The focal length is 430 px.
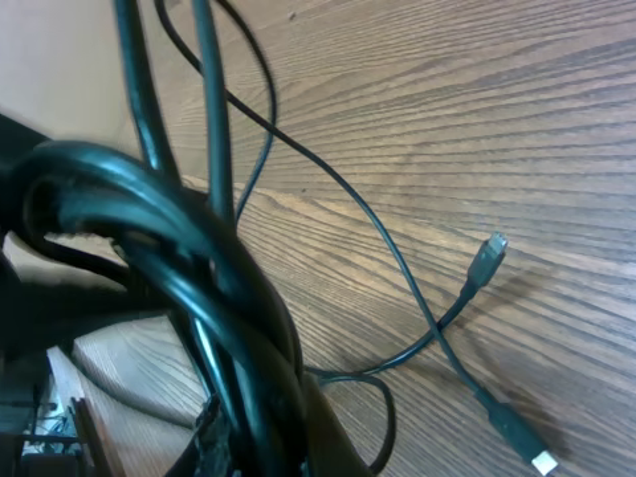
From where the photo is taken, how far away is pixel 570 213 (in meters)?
0.221

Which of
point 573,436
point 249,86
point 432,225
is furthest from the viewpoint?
point 249,86

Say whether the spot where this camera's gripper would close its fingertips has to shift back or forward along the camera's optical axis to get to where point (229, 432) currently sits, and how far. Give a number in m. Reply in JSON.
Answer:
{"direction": "back", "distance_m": 0.033}

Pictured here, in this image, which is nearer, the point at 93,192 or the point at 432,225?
the point at 93,192

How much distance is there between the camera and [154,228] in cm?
6.4

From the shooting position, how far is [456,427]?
0.228m

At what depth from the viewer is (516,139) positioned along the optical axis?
25.4 centimetres

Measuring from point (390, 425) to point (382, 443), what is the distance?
1.1 cm

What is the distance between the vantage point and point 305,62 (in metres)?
0.446

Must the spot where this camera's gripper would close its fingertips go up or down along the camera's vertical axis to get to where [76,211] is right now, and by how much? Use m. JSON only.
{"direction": "up", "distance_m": 0.039}

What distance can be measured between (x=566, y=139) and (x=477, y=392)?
0.456 ft

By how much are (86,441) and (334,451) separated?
1.867ft

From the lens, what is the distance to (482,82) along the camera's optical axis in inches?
11.08

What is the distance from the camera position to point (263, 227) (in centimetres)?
41.1

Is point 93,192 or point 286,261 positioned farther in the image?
point 286,261

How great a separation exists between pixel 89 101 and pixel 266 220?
72.7cm

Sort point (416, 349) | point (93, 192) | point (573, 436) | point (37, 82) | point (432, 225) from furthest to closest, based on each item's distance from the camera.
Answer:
point (37, 82), point (432, 225), point (416, 349), point (573, 436), point (93, 192)

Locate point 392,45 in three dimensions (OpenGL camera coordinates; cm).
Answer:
(6.0, 15.8, -35.5)

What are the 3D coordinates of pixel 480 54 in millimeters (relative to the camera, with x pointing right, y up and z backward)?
(106, 121, -290)

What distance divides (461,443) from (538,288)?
0.087m

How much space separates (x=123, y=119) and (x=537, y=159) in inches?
36.72

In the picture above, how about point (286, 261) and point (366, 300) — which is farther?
point (286, 261)

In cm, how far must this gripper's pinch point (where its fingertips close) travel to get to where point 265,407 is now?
3.6

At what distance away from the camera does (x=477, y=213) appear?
256 millimetres

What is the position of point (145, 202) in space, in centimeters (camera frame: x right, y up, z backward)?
(-2.6, 0.5, -6.3)

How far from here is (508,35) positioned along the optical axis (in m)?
0.278

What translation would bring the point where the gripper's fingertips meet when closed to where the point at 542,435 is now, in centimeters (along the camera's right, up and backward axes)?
(10.8, -5.4, -10.6)
